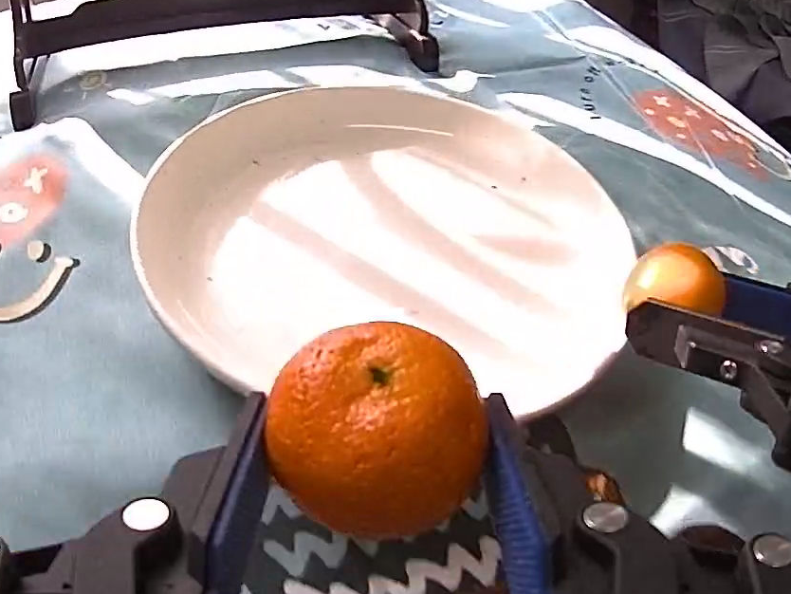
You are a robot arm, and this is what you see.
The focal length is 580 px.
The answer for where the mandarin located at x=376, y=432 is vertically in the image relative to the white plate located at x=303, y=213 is down.
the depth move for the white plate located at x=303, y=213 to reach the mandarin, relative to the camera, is closer
